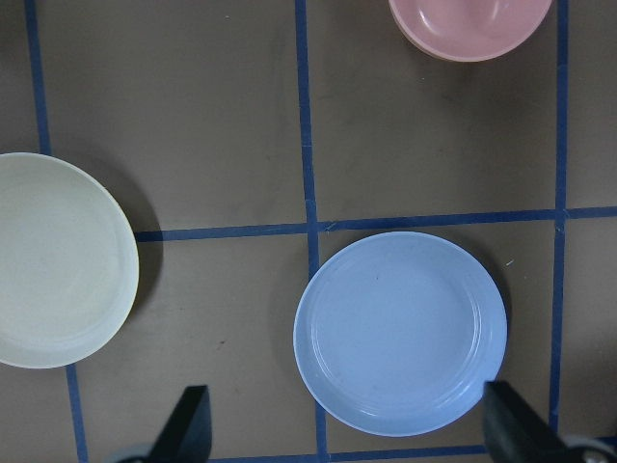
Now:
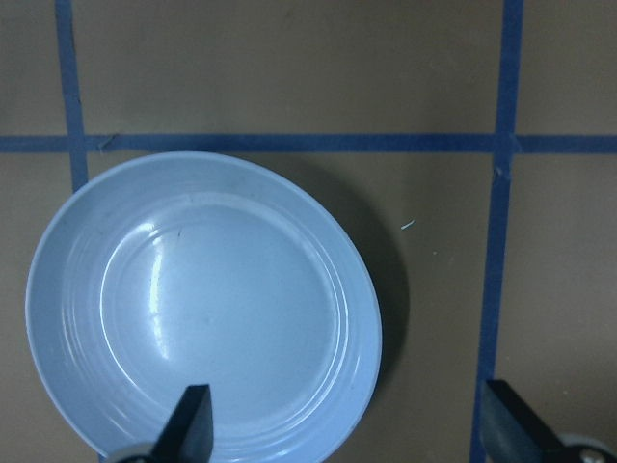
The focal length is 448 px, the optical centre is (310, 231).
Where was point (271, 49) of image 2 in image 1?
[430, 169]
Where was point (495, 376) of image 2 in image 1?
[562, 346]
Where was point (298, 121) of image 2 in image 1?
[446, 207]
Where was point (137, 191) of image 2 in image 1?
[358, 254]
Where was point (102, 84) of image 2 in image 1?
[329, 192]
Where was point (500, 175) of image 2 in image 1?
[559, 231]
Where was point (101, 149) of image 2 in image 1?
[328, 230]
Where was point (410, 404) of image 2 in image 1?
[514, 368]
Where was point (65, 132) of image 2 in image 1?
[305, 221]
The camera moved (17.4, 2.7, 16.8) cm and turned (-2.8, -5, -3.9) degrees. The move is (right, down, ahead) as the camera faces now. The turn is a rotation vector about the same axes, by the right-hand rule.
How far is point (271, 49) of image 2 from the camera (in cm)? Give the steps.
Same point in image 1: (430, 169)
Lens distortion: small
With the camera's turn undone = (430, 169) rotated by (2.8, 5, 3.9) degrees = (479, 154)
Disparity in x = 479 - 271 = 208 px
Pixels from centre = 479 - 310 = 169 px
Depth = (focal length × move right - pixels from centre × move ahead) / disparity = (448 × 17.4 - 169 × 16.8) / 208 = (7795.2 - 2839.2) / 208 = 4956 / 208 = 23.8 cm
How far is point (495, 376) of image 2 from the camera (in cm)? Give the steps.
Same point in image 1: (562, 346)
Lens distortion: small
With the camera's turn undone = (562, 346) rotated by (2.8, 5, 3.9) degrees = (604, 347)
Disparity in x = 604 - 495 = 109 px
Pixels from centre = 604 - 310 = 294 px
Depth = (focal length × move right - pixels from centre × move ahead) / disparity = (448 × 17.4 - 294 × 16.8) / 109 = (7795.2 - 4939.2) / 109 = 2856 / 109 = 26.2 cm
